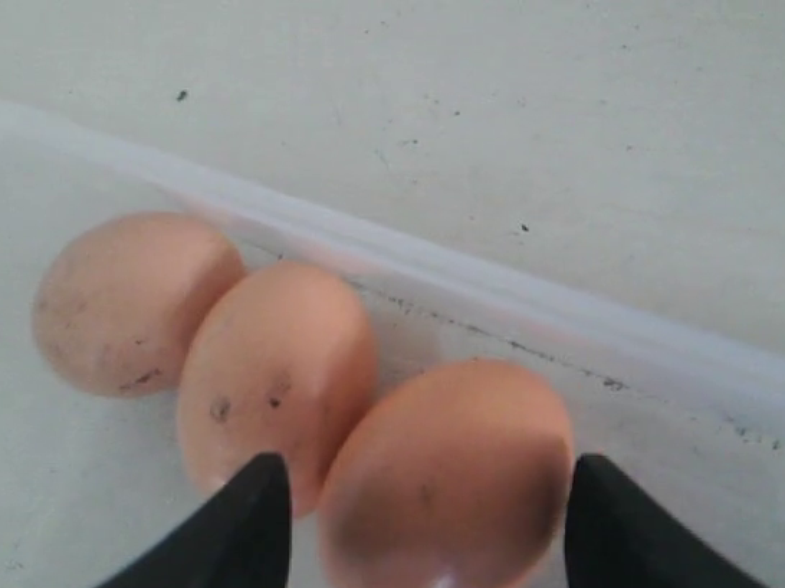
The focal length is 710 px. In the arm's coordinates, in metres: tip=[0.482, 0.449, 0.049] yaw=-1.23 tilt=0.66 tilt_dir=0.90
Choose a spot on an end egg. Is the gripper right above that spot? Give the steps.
End egg: at (444, 496)
Where the gripper would land: (431, 503)
Gap right in the image ≈ 0.005 m
Gap up in the image ≈ 0.001 m
Image right, in the arm's axes = (cos(yaw), sin(yaw)) = (cos(-1.23), sin(-1.23)) = (0.334, -0.942)
Image up, in the arm's axes = (-sin(yaw), cos(yaw)) = (0.942, 0.334)
Move = gap right × image right + gap up × image up = 0.005 × (0.334, -0.942) + 0.001 × (0.942, 0.334) = (0.003, -0.004) m
Target = tip + move = (0.482, 0.449) + (0.003, -0.004) = (0.485, 0.445) m
Length of the move = √(0.003² + (-0.004)²) = 0.005 m
Lined up (within 0.02 m)? 0.005 < 0.02, so yes
